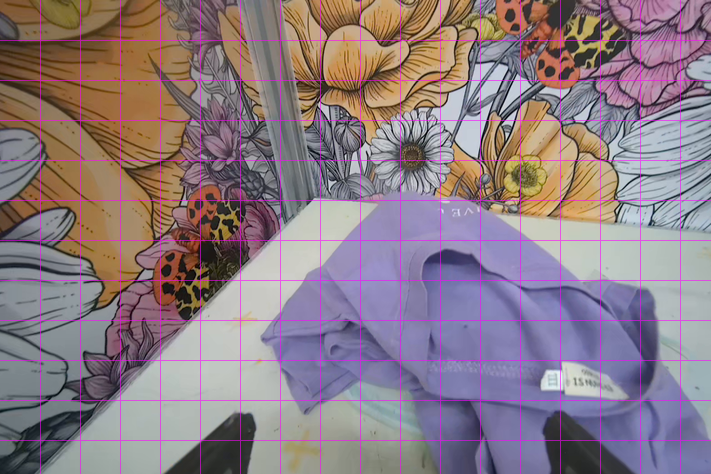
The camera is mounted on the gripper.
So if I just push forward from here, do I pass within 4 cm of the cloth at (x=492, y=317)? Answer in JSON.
{"estimate": false}
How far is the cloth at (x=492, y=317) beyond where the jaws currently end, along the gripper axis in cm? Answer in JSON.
{"estimate_cm": 9.3}
